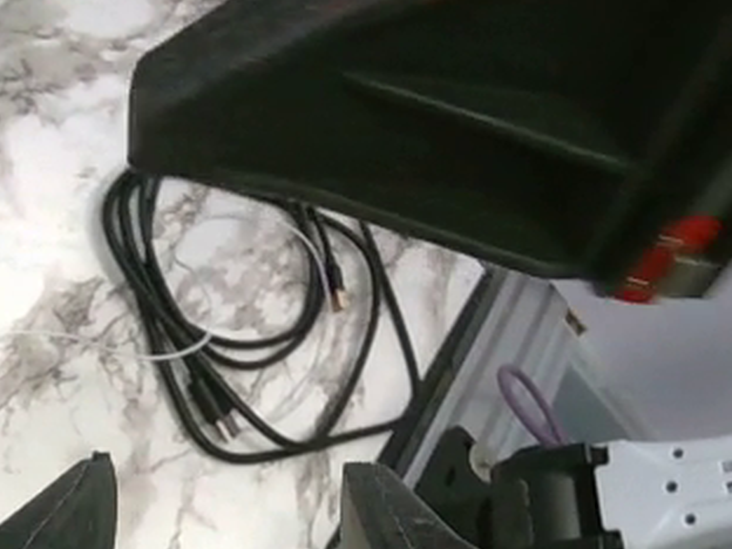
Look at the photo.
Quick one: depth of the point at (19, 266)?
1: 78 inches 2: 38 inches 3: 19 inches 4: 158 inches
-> 3
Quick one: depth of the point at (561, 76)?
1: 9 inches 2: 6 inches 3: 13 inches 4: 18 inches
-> 2
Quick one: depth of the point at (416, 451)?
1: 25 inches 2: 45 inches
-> 1
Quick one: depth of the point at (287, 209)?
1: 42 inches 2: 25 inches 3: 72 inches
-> 2
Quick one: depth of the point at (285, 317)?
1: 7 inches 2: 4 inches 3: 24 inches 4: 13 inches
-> 3
